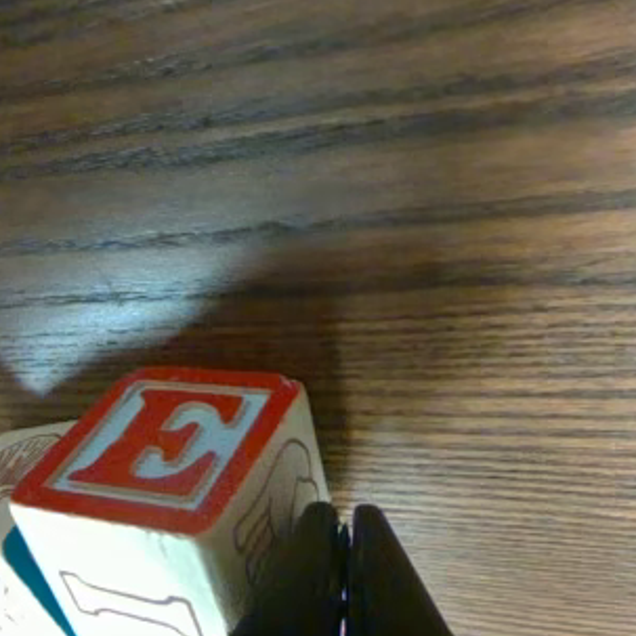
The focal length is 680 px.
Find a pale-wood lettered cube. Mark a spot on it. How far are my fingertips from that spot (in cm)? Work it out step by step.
Where the fingertips would meet: at (338, 537), depth ≈ 9.5 cm
Pale-wood lettered cube: at (158, 502), depth ≈ 7.8 cm
Forward = object depth − fingertip depth = 7.8 − 9.5 = -1.7 cm
Right of the fingertips ≈ -2.1 cm
Down from the fingertips ≈ -1.0 cm
Total distance = √(forward² + right² + down²) = √((-1.7)² + (-2.1)² + (-1.0)²) = 2.9 cm
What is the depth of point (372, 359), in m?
0.092
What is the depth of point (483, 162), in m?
0.074
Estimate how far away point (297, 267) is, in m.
0.089
